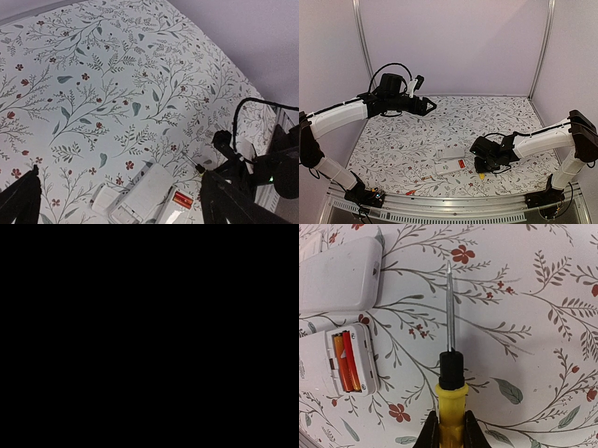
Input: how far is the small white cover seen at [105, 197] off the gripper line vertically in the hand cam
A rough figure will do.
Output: 21 centimeters down.
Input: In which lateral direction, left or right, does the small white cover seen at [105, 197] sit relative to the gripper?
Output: Left.
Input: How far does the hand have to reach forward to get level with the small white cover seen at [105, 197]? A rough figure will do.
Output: 12 centimeters.
